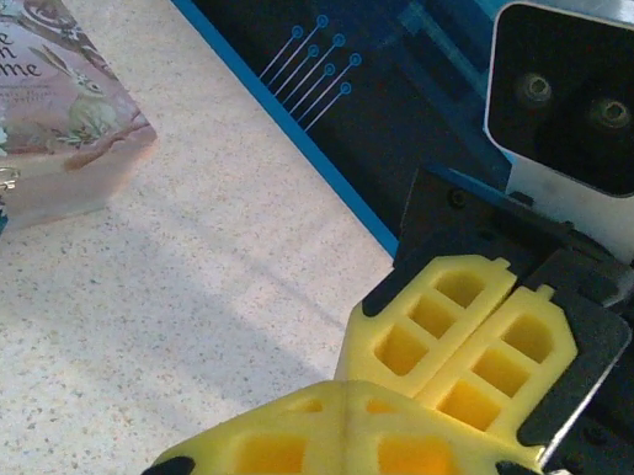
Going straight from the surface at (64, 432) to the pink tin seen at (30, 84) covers 226 millimeters.
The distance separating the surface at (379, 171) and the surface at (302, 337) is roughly 339 millimeters.
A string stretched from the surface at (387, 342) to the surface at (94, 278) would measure 316 millimeters.
